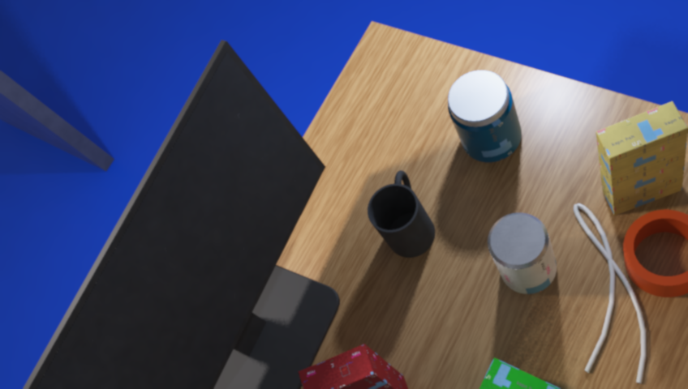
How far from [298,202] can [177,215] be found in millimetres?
254

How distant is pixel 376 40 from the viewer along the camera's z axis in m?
1.31

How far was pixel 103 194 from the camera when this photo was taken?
7.606ft

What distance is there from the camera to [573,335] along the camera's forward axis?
1.02 metres

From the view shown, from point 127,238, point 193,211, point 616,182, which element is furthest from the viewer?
point 616,182

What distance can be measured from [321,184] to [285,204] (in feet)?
0.52

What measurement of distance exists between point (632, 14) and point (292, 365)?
1.37 m

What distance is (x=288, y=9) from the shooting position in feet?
7.80

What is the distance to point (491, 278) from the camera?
108.3cm

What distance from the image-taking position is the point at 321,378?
91.6 cm

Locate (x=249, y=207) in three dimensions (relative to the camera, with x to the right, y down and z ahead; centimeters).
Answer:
(-12.0, 1.6, 101.2)

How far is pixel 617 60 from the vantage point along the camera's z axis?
77.13 inches

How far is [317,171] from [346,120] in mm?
162

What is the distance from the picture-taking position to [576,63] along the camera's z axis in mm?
1992

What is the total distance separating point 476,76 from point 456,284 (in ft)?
0.93

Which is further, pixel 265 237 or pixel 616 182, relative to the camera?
pixel 265 237

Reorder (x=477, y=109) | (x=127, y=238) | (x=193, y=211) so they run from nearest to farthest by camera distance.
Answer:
(x=127, y=238) < (x=193, y=211) < (x=477, y=109)

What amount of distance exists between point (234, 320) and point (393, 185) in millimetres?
278

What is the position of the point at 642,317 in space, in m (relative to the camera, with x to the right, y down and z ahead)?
(0.372, 0.153, 0.995)

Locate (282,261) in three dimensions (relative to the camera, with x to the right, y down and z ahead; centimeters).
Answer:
(-9.2, 10.0, 119.9)

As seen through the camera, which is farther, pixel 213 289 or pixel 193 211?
pixel 213 289

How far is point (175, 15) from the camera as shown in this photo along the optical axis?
252.2 cm

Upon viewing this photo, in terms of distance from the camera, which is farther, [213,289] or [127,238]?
[213,289]
